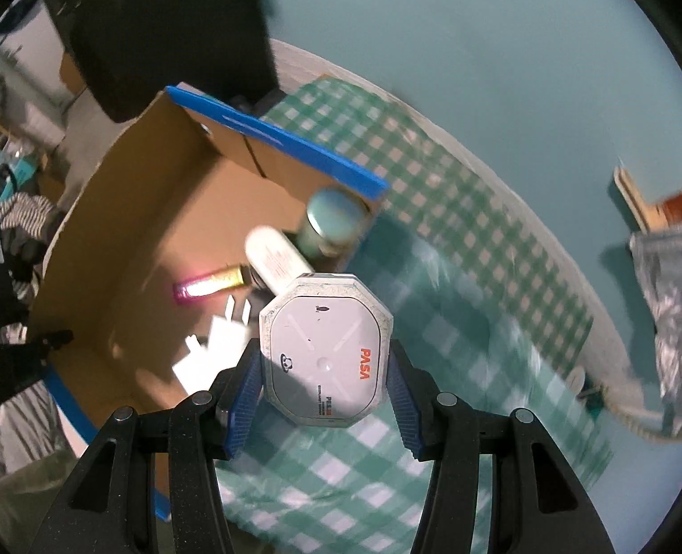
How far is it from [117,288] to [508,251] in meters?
0.804

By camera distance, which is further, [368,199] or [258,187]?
[258,187]

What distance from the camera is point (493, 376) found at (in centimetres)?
25.7

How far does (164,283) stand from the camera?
25.6 centimetres

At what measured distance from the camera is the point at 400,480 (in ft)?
0.779

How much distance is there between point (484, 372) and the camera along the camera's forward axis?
258 mm

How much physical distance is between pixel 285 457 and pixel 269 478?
0.036 metres

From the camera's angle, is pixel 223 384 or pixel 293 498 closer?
pixel 223 384

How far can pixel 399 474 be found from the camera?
9.40 inches

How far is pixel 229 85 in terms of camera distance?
0.718 m

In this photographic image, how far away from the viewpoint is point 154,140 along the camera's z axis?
202mm

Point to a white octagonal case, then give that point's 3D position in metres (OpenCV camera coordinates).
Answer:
[326,358], at (-0.005, 0.033, 0.108)

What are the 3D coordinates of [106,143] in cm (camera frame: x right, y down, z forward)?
(-132.7, -77.7, 101.1)

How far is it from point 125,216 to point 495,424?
0.335m

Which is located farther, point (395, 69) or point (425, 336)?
point (395, 69)

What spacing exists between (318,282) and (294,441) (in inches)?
8.48

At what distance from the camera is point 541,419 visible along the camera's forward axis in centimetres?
25.1

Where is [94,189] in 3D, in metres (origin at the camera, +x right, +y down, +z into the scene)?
(-0.221, -0.080, 0.166)
